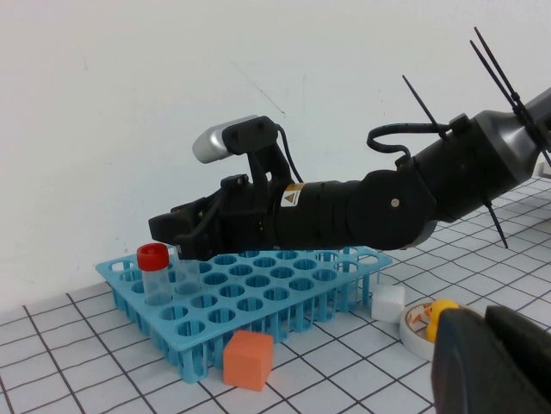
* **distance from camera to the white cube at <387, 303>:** 58.6 centimetres
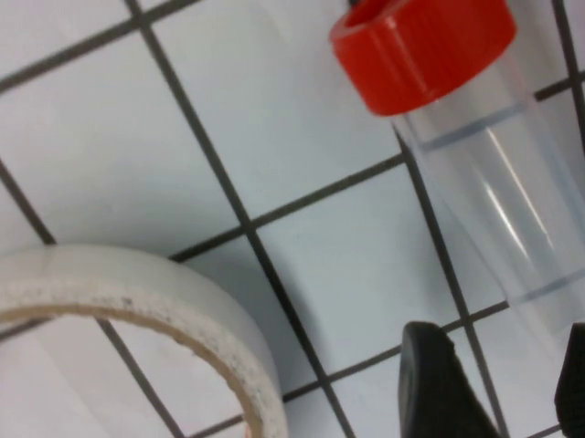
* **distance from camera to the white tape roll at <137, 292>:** 11.2 centimetres
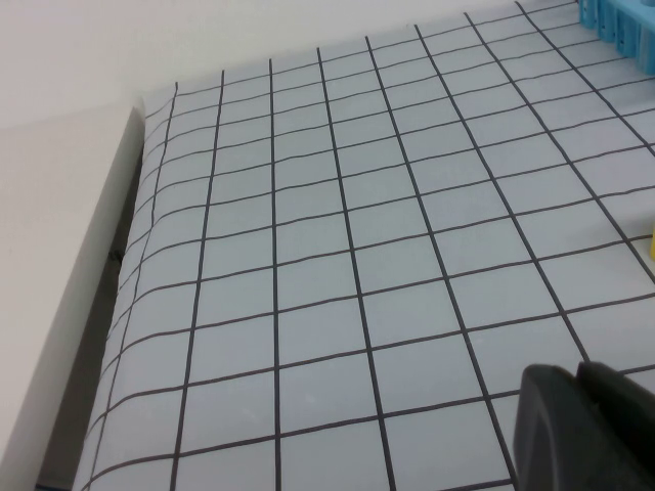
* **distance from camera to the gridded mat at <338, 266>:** 37.2 centimetres
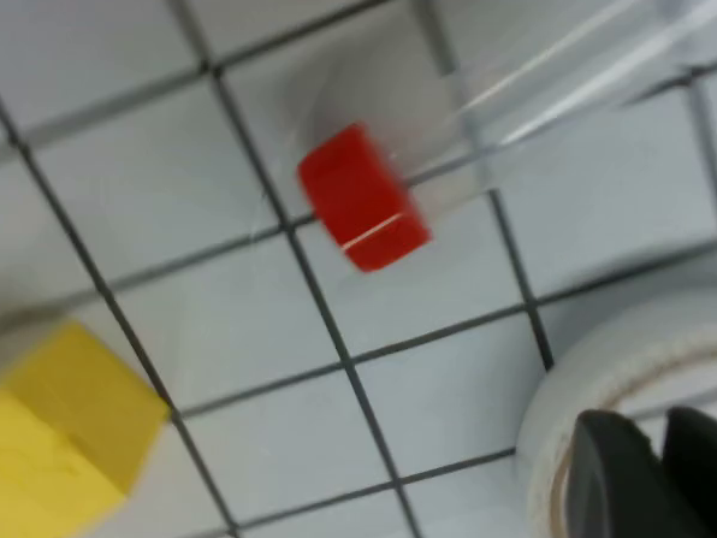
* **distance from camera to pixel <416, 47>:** 17.4 centimetres
